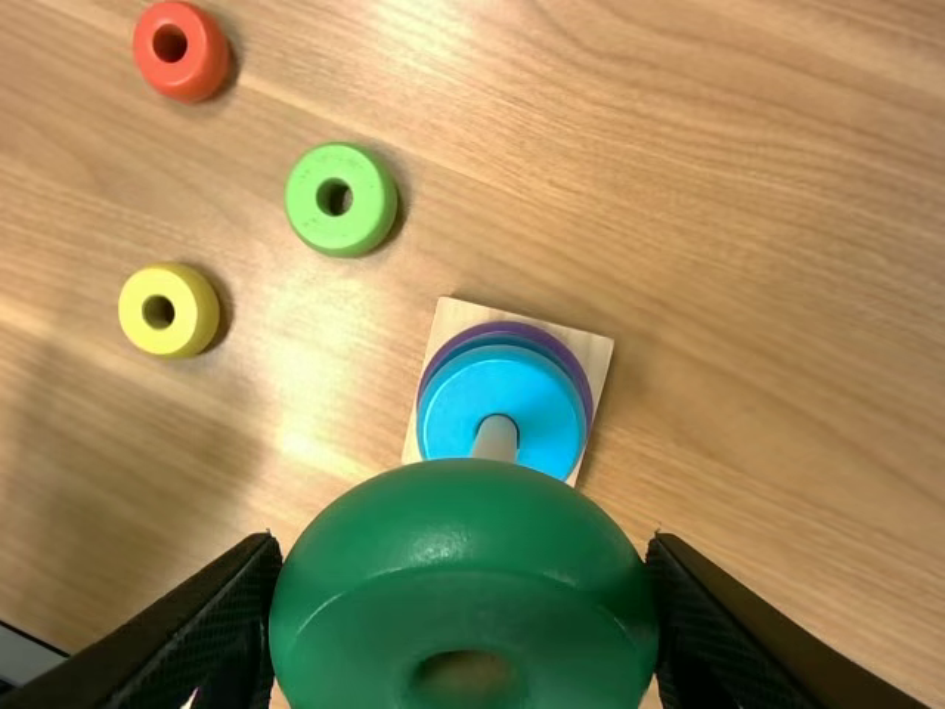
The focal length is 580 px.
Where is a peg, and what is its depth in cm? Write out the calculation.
Pixel: (496, 439)
Opposite edges: (476, 434), (517, 440)
Apparent span = √((517 - 476)² + (440 - 434)²) = 41 px
Physical span ≈ 1.4 cm
Depth = focal length · physical span / apparent span = 580 · 1.4 / 41 = 19.8 cm
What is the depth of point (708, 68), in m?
0.26
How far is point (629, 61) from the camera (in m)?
0.26
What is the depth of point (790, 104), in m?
0.26
